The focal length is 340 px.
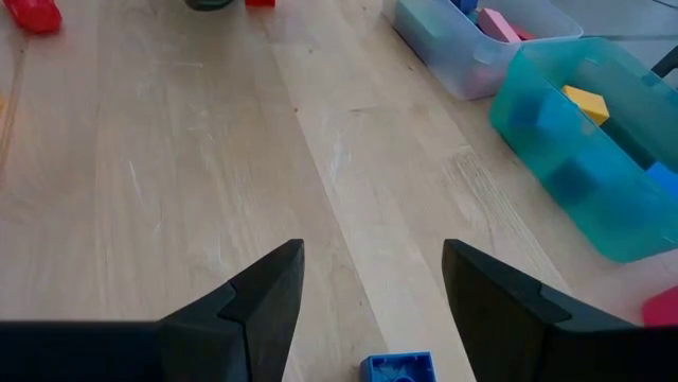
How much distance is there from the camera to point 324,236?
22.1 cm

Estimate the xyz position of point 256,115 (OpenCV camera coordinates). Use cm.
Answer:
(-6.6, -6.1, 27.0)

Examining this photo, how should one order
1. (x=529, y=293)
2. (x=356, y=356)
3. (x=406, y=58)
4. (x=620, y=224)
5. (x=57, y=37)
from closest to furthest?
1. (x=529, y=293)
2. (x=356, y=356)
3. (x=620, y=224)
4. (x=57, y=37)
5. (x=406, y=58)

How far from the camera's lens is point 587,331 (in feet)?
0.17

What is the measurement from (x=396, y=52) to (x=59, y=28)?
0.990ft

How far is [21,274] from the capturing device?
6.87 inches

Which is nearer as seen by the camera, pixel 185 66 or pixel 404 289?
pixel 404 289

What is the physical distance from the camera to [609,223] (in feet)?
0.80

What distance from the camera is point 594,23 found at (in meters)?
2.68

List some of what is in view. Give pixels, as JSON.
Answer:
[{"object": "small blue block", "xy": [397, 367]}]

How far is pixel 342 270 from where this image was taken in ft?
0.69

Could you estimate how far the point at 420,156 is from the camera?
0.28 m

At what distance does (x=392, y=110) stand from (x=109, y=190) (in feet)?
0.73

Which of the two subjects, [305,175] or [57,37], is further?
[57,37]

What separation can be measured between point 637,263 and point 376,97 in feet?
0.80

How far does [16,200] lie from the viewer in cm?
19.6

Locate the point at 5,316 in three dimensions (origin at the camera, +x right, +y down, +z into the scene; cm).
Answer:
(-16.0, 5.9, 16.3)

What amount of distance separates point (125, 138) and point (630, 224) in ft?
1.15
